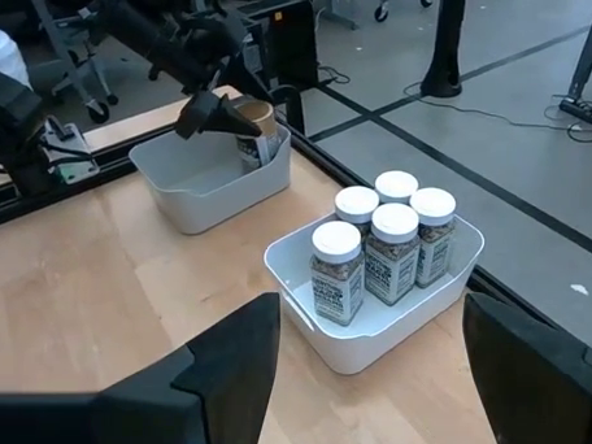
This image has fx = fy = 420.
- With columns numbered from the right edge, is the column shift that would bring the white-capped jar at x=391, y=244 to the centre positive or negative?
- Positive.
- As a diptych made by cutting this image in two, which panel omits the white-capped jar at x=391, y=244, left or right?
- Left.
